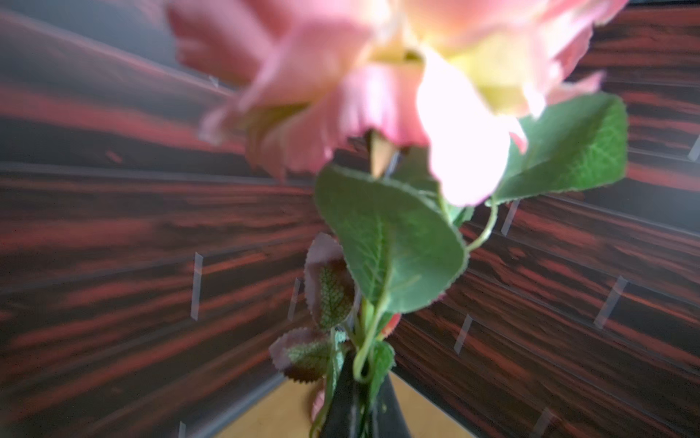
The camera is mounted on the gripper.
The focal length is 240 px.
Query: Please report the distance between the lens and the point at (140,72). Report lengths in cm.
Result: 26 centimetres
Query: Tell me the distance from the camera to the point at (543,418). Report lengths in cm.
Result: 59 centimetres
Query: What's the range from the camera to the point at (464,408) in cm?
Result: 69 centimetres
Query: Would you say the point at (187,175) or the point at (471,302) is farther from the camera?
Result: the point at (471,302)
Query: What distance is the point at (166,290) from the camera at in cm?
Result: 35 centimetres
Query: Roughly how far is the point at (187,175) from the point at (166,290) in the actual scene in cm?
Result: 16 centimetres
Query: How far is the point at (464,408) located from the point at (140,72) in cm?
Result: 93 centimetres
